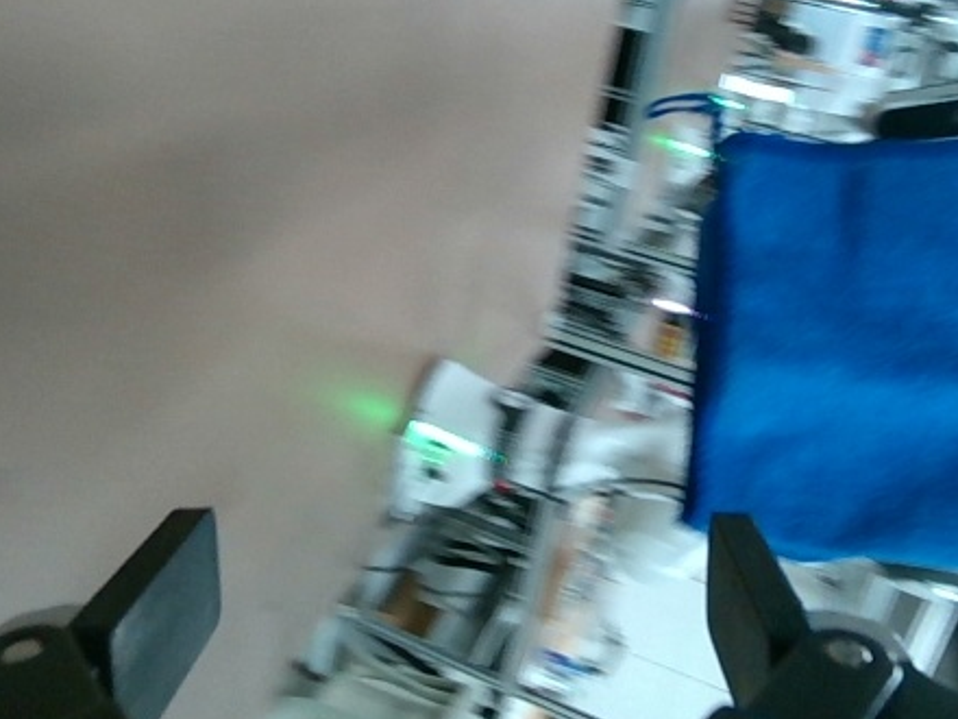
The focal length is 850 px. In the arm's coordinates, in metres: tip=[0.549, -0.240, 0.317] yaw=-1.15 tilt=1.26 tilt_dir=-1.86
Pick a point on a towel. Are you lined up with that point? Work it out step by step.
Towel: at (867, 345)
Going straight down, the gripper lands: left of the image
Gap right in the image ≈ 0.127 m
Gap up in the image ≈ -0.044 m
Image right, in the arm's axes = (cos(yaw), sin(yaw)) = (cos(-1.15), sin(-1.15)) = (0.408, -0.913)
Image up, in the arm's axes = (-sin(yaw), cos(yaw)) = (0.913, 0.408)
Move = gap right × image right + gap up × image up = 0.127 × (0.408, -0.913) + (-0.044) × (0.913, 0.408) = (0.012, -0.134) m
Target = tip + move = (0.549, -0.240) + (0.012, -0.134) = (0.561, -0.374) m
Length of the move = √(0.012² + (-0.134)²) = 0.135 m
Lined up (within 0.02 m)? 0.135 ≥ 0.02, so no
